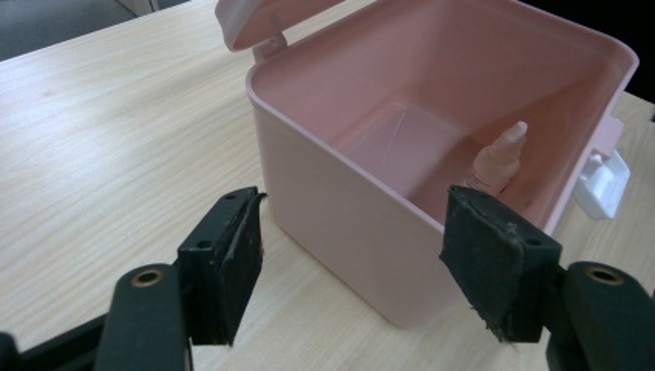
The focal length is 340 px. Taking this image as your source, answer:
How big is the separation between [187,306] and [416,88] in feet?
1.06

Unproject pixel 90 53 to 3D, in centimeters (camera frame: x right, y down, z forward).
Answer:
(-26.9, -15.0, 37.6)

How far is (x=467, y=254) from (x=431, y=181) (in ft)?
0.74

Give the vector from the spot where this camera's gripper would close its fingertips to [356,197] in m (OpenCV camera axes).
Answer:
(0.004, -0.002, 0.043)

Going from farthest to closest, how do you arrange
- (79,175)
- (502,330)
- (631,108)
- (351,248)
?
(631,108), (79,175), (351,248), (502,330)

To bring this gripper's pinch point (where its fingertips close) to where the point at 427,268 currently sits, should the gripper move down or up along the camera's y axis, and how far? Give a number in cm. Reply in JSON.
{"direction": "down", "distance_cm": 3.1}

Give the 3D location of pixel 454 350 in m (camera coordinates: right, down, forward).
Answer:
(0.084, 0.109, 0.220)

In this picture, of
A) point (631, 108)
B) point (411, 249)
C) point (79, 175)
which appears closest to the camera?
point (411, 249)

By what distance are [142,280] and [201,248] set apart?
0.042ft

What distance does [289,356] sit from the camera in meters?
0.21

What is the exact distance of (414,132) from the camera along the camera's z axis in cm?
34.0

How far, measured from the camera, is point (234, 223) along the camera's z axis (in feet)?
0.26

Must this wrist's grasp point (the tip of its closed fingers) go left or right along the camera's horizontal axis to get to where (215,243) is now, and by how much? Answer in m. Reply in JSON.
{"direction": "left", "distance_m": 0.033}

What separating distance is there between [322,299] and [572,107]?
0.773 feet

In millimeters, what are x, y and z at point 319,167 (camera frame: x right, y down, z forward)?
(-4, -9, 163)

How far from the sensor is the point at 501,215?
0.08m

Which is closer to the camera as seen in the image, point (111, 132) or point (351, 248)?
point (351, 248)

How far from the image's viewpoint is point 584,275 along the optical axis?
6.3 centimetres

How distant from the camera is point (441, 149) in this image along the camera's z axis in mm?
329

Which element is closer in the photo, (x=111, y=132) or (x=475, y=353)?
(x=475, y=353)

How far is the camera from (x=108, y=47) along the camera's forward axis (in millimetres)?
387

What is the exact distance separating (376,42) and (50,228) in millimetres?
281

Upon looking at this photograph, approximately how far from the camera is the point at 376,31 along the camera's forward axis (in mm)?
246

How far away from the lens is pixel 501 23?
0.26 metres

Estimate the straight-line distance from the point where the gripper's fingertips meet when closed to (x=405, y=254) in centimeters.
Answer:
5.9

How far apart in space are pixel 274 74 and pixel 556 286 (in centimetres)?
16.8

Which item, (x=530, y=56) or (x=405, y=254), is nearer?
(x=405, y=254)
